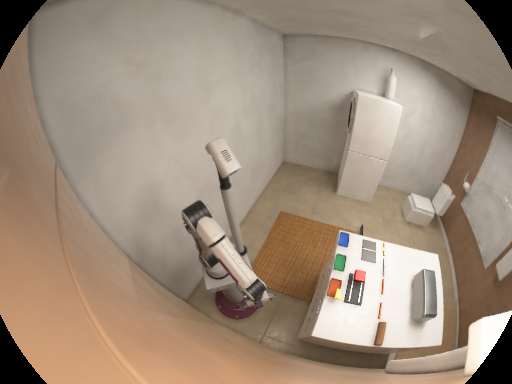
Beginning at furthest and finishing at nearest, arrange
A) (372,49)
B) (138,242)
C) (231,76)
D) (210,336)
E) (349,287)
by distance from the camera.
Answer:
1. (372,49)
2. (231,76)
3. (138,242)
4. (349,287)
5. (210,336)

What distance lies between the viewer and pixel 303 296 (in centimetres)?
152.8

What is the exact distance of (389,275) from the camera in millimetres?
875

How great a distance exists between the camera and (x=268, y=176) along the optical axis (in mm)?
3035

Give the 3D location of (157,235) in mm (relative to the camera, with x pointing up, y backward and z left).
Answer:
(-322, -1094, 728)

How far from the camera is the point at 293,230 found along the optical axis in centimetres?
222.3

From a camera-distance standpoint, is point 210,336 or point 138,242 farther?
point 138,242

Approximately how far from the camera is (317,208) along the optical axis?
99.84 inches

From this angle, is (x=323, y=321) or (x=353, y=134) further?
(x=353, y=134)

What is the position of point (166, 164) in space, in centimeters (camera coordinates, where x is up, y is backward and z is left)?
(18.7, -104.7, 61.0)

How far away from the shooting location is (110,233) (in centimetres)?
72.9

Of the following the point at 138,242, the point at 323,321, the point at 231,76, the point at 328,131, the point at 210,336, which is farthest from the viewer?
the point at 328,131

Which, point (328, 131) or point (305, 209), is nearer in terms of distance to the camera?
point (305, 209)

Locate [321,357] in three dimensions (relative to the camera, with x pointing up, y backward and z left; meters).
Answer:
(-1.580, -0.997, -0.625)

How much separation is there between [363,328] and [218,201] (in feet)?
5.548

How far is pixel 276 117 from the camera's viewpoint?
2684mm

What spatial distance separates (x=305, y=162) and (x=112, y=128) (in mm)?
3356

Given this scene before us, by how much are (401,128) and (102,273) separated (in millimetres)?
3546

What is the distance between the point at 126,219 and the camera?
83.1 cm

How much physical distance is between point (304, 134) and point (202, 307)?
10.560ft

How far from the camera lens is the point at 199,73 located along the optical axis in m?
1.027

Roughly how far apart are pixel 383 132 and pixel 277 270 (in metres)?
2.253

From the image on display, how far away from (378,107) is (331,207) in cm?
165.8
